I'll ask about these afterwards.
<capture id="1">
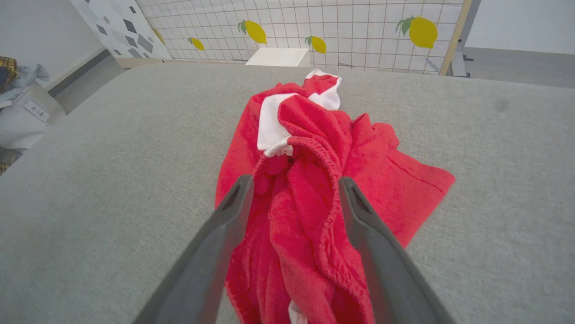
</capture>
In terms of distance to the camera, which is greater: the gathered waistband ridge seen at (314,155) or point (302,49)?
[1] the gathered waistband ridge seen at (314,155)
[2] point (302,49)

2

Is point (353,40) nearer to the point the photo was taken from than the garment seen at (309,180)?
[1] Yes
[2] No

2

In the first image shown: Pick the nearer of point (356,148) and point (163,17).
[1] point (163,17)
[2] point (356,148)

2

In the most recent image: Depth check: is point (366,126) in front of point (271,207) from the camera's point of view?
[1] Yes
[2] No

2

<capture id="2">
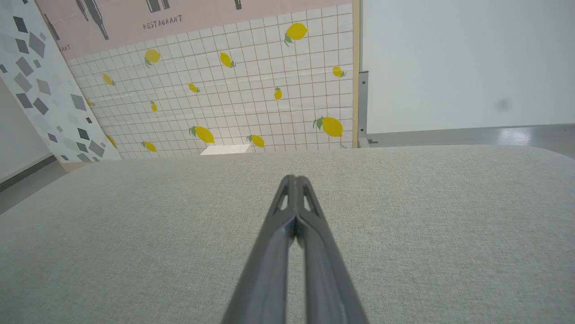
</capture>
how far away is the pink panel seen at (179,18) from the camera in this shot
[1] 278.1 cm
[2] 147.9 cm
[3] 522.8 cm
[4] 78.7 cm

4

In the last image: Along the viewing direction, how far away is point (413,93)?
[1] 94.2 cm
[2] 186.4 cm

1

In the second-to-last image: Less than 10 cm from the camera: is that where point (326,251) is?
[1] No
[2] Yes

1

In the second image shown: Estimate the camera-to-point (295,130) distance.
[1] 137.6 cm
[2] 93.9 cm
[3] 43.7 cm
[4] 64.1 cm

2

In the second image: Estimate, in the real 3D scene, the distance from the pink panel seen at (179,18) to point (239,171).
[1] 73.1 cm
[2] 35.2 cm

1

